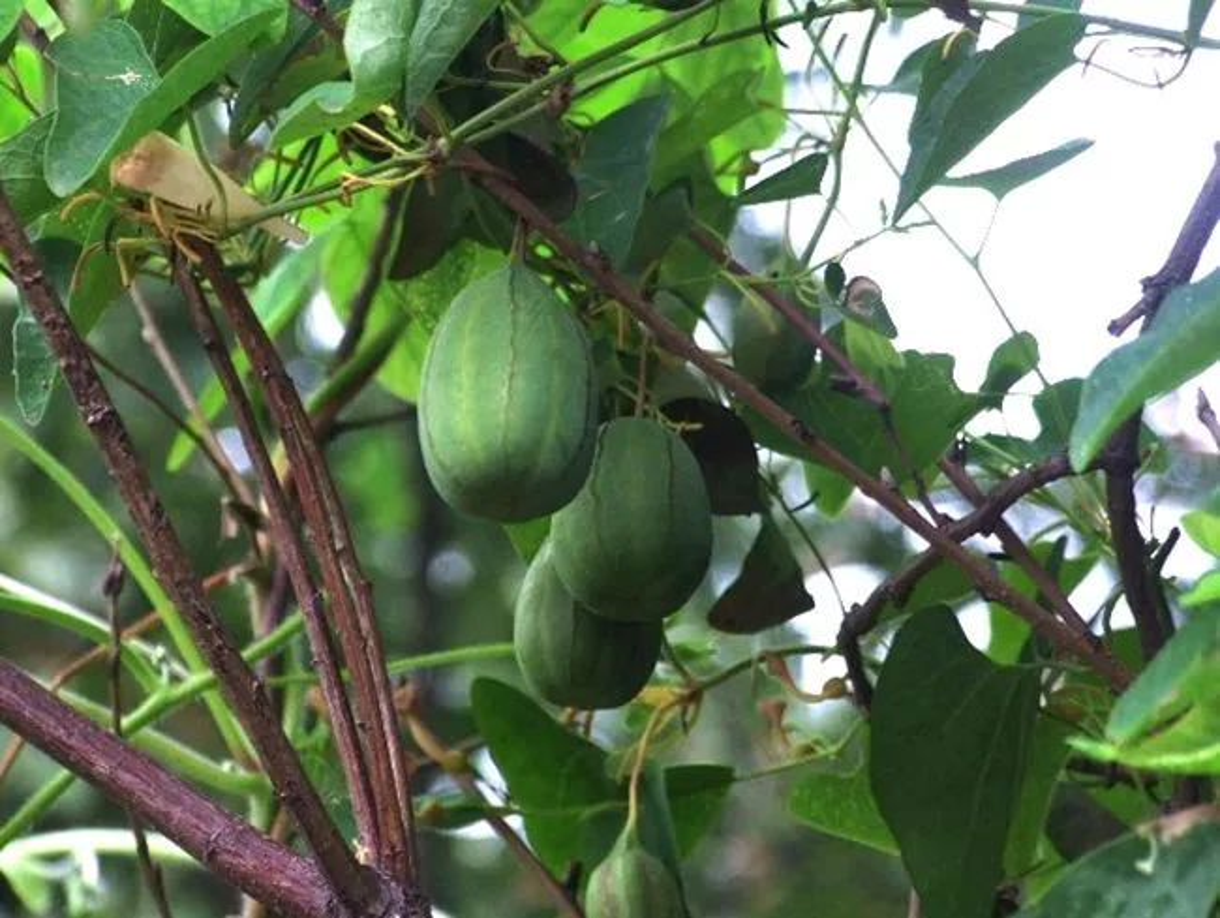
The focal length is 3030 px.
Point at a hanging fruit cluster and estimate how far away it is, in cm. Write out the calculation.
Location: (565, 477)
Endpoints: (475, 282), (644, 680)
Apparent span = sqrt((644 - 475)**2 + (680 - 282)**2) = 432 px
True span ~ 8.1 cm
Distance = focal length * true span / apparent span = 3030 * 8.1 / 432 = 56.8 cm
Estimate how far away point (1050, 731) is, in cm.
64.5
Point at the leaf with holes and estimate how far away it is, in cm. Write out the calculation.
Location: (124, 92)
Endpoints: (47, 141), (273, 10)
Apparent span = sqrt((273 - 47)**2 + (141 - 10)**2) = 261 px
True span ~ 4.5 cm
Distance = focal length * true span / apparent span = 3030 * 4.5 / 261 = 52.2 cm
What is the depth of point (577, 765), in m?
0.69
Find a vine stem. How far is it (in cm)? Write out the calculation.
Location: (796, 425)
Endpoints: (458, 154), (1123, 684)
Apparent span = sqrt((1123 - 458)**2 + (684 - 154)**2) = 850 px
True span ~ 15.8 cm
Distance = focal length * true span / apparent span = 3030 * 15.8 / 850 = 56.3 cm
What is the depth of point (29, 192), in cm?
55.9
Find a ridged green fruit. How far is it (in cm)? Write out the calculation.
Location: (507, 400)
Endpoints: (505, 520), (509, 265)
Apparent span = sqrt((509 - 505)**2 + (520 - 265)**2) = 255 px
True span ~ 4.6 cm
Distance = focal length * true span / apparent span = 3030 * 4.6 / 255 = 54.7 cm
